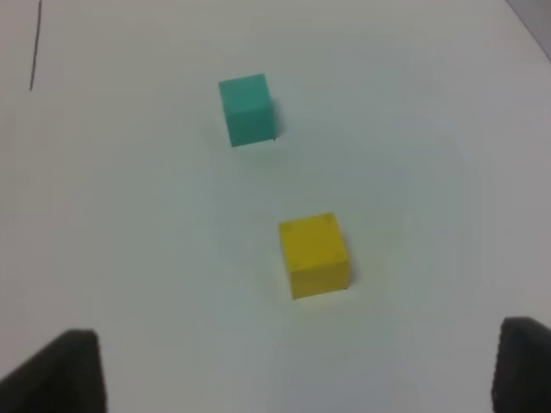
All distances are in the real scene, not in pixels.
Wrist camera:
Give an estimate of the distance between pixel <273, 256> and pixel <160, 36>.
30.4 centimeters
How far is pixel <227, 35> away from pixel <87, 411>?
53.3 centimeters
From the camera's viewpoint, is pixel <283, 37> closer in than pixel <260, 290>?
nope
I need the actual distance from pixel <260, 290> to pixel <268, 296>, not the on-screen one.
0.8 centimeters
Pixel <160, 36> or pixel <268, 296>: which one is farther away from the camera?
pixel <160, 36>
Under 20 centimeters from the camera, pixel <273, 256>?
nope
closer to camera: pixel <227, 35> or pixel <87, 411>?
pixel <87, 411>
